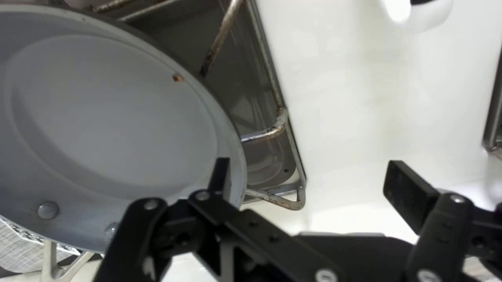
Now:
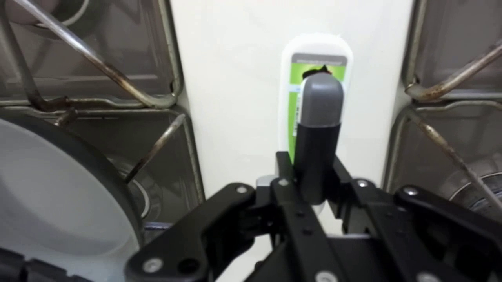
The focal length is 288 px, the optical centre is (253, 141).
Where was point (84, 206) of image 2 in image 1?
[152, 137]
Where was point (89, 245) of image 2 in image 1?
[168, 183]
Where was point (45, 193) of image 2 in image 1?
[105, 134]
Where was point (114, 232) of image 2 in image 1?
[193, 158]
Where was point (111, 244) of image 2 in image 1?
[192, 174]
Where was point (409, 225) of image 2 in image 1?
on the gripper
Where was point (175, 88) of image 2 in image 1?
out of view
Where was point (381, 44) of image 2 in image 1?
out of view
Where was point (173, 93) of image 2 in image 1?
out of view
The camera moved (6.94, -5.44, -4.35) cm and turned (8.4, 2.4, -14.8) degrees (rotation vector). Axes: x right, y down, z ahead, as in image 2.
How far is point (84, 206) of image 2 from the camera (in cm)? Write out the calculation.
Match in image 1: (152, 137)
Lens distortion: small
Corrected for the turn = (152, 137) rotated by (-8.4, -2.4, 14.8) degrees = (137, 151)
Parallax in y = 151 - 206 = -55 px
Pixels from centre = 151 - 141 = 10 px
Depth = (focal length * move down - pixels from centre * move ahead) / parallax = (288 * (-5.44) - 10 * (-4.35)) / (-55) = (-1566.72 - (-43.5)) / (-55) = -1523.22 / (-55) = 27.7 cm
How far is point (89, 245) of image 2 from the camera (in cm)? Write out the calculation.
Match in image 1: (168, 183)
Lens distortion: small
Corrected for the turn = (168, 183) rotated by (-8.4, -2.4, 14.8) degrees = (138, 202)
Parallax in x = 138 - 89 = 49 px
Pixels from centre = 138 - 253 = -115 px
Depth = (focal length * move right - pixels from centre * move ahead) / parallax = (288 * 6.94 - (-115) * (-4.35)) / 49 = (1998.72 - 500.25) / 49 = 1498.47 / 49 = 30.6 cm
